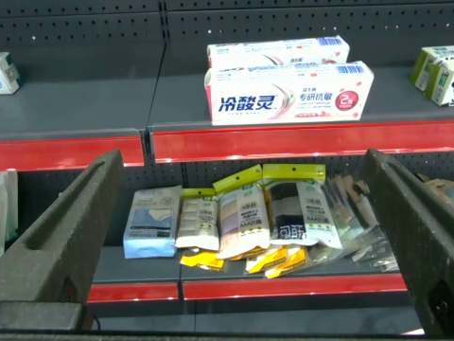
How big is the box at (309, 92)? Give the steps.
Real span ≈ 18.2 cm
Edges: (207, 96), (369, 90)
Span in pixels = √((369 - 207)² + (96 - 90)²) = 162 px
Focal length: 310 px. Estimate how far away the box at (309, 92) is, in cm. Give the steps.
Depth = focal length × real span / span in pixels = 310 × 18.2 / 162 = 34.8 cm
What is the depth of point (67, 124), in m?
0.39
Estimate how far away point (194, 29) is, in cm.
59.2
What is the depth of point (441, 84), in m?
0.40
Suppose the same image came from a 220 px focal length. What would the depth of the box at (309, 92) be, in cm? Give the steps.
Depth = focal length × real span / span in pixels = 220 × 18.2 / 162 = 24.7 cm
